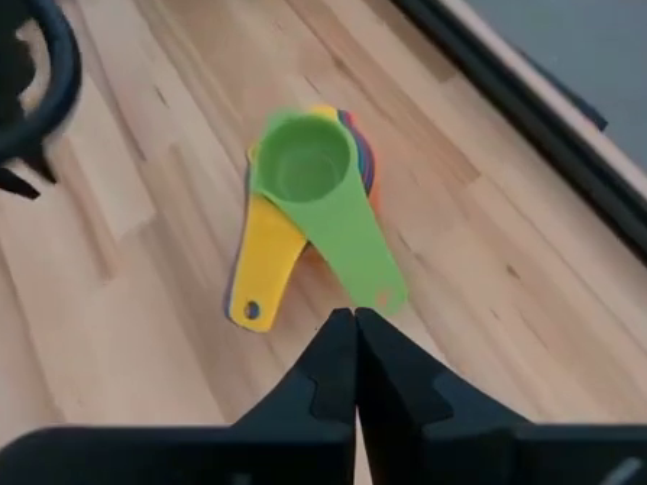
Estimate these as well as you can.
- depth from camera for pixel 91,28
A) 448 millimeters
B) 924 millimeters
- A
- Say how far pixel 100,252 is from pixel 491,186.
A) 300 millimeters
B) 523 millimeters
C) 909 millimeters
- A
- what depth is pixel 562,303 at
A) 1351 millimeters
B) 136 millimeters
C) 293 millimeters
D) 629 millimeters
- C
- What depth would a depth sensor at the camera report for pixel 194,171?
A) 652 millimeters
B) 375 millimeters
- B
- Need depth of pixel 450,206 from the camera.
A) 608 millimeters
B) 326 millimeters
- B
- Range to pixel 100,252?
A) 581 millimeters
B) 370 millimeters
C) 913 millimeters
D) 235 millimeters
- B
